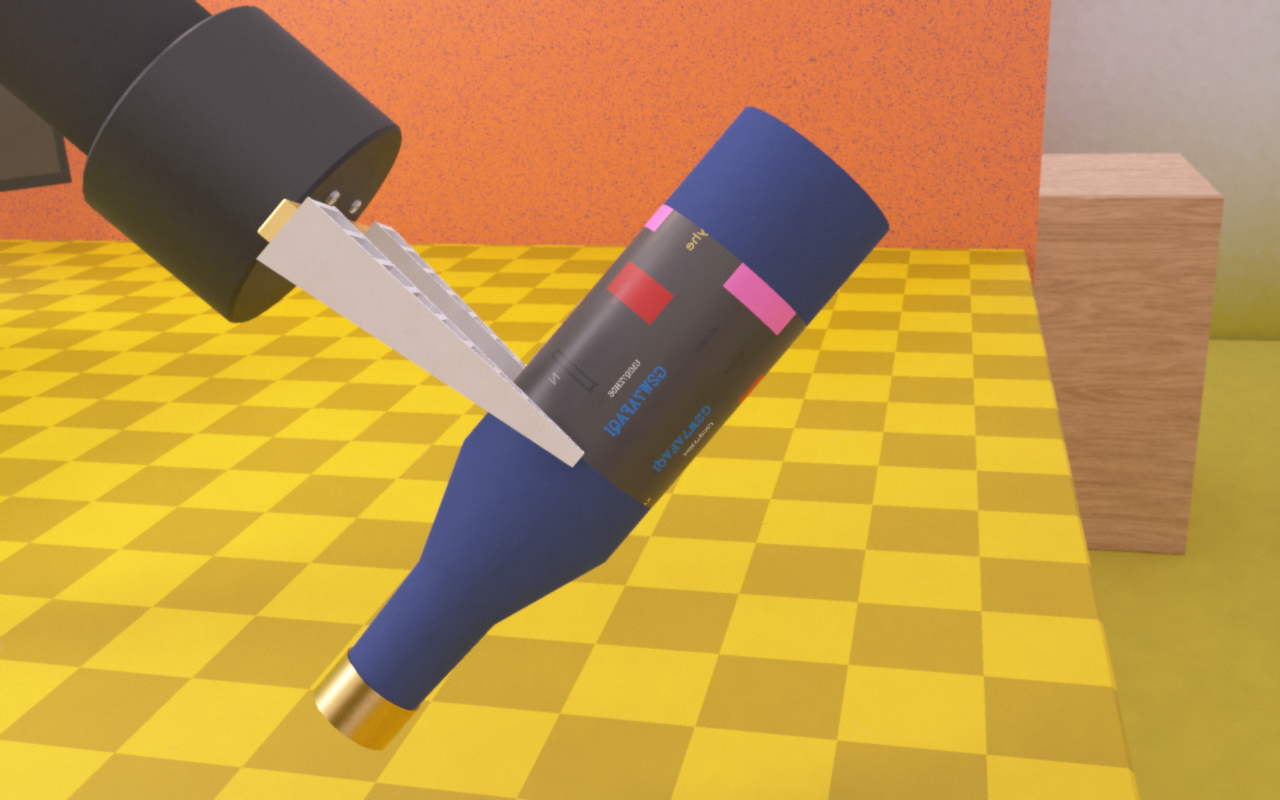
Q: Hey, which is nearer the camera, the bottle seen at <617, 405> or point <61, 604>? Format: JSON
A: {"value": "bottle seen at <617, 405>"}
Q: How far back from the lens is point <615, 87>? In cm, please. Format: JSON
A: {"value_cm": 125.3}
Q: Find the distance between point <950, 294> and the camera. In cm, please. Format: JSON
A: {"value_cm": 107.5}
